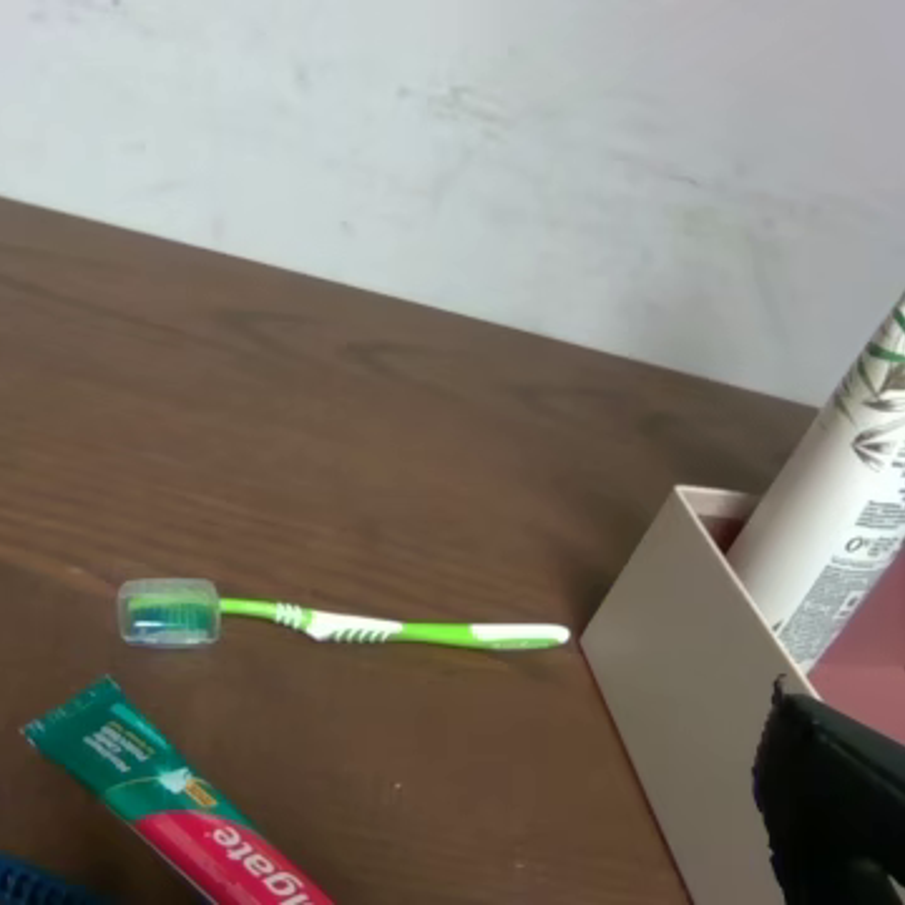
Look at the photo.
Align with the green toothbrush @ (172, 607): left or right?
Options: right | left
left

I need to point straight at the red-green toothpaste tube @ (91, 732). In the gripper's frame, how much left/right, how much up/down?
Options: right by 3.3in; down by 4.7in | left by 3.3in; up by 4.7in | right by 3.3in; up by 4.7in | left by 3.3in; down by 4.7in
left by 3.3in; down by 4.7in

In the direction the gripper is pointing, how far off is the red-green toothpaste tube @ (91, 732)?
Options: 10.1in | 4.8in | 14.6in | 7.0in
4.8in

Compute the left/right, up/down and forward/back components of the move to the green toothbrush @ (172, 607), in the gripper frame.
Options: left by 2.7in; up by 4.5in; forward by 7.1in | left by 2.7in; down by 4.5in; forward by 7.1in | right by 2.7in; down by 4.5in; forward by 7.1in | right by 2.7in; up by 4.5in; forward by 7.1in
left by 2.7in; down by 4.5in; forward by 7.1in

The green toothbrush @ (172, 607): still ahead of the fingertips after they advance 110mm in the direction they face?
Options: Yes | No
Yes

